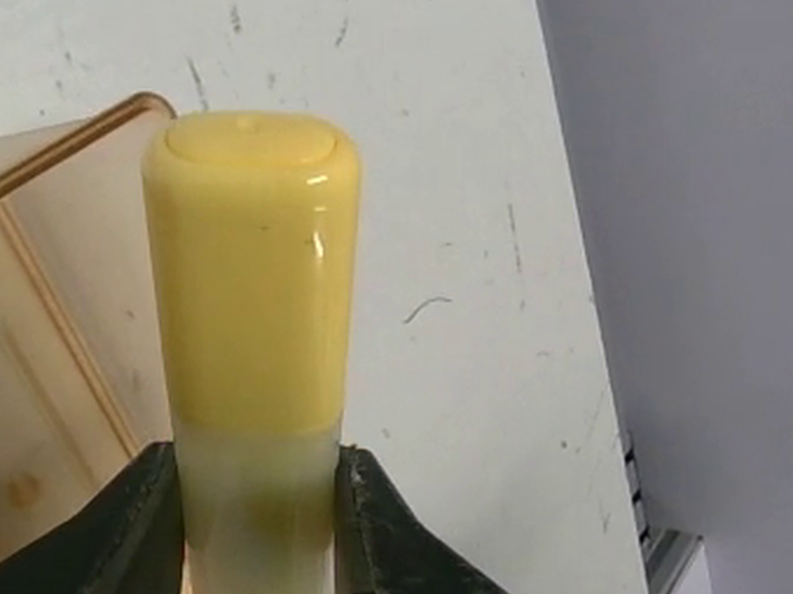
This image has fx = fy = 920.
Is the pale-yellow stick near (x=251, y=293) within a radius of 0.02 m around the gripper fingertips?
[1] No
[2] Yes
1
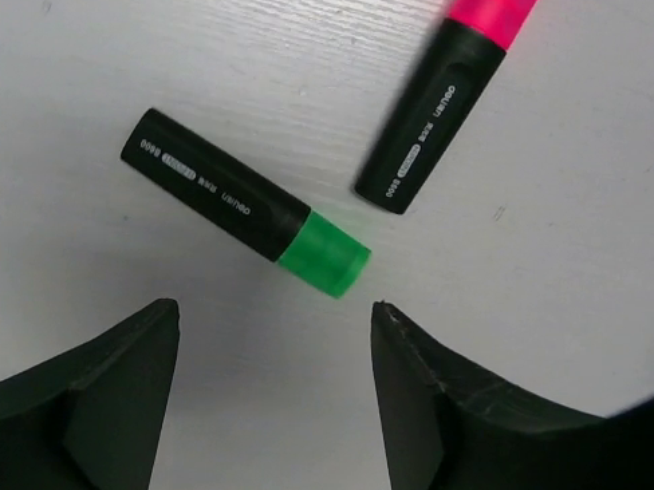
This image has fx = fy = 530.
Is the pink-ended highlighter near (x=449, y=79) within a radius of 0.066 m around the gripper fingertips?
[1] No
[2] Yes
1
